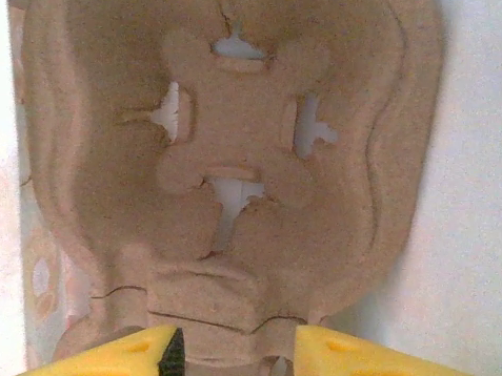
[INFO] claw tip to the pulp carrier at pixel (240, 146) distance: 8 centimetres
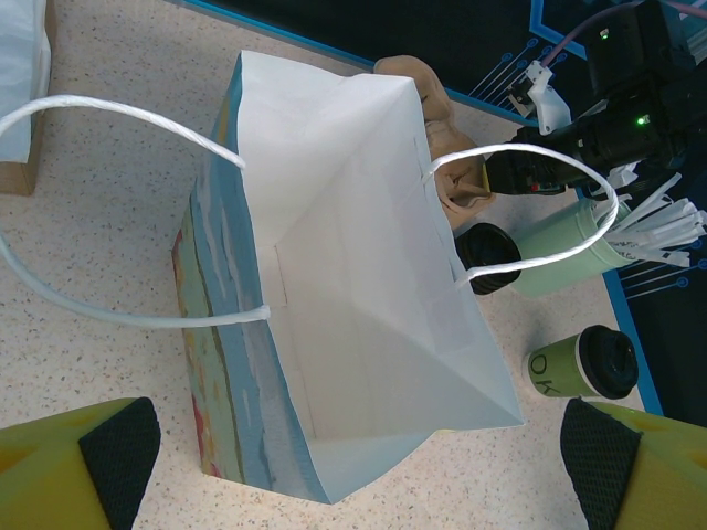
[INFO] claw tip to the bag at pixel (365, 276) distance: 22 centimetres
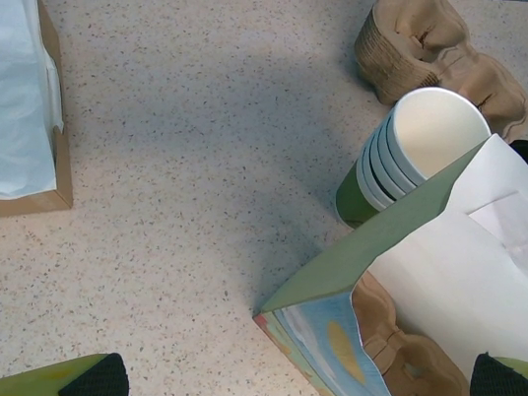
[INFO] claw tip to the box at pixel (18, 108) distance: 37 centimetres
